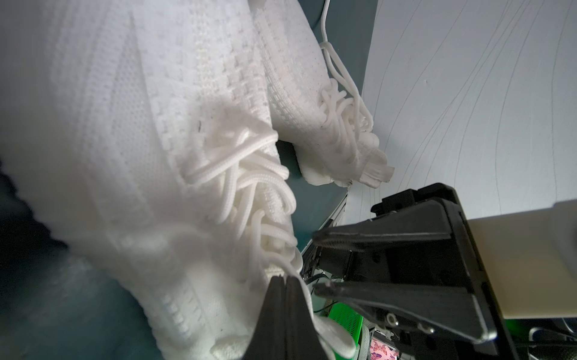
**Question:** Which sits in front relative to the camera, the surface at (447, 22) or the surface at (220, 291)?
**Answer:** The surface at (220, 291)

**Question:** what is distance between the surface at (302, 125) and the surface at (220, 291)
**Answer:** 12 cm

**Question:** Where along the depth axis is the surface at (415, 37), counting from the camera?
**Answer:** 55 cm

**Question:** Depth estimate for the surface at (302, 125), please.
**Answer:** 16 cm

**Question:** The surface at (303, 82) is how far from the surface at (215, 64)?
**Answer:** 8 cm

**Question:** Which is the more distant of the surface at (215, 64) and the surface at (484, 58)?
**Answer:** The surface at (484, 58)

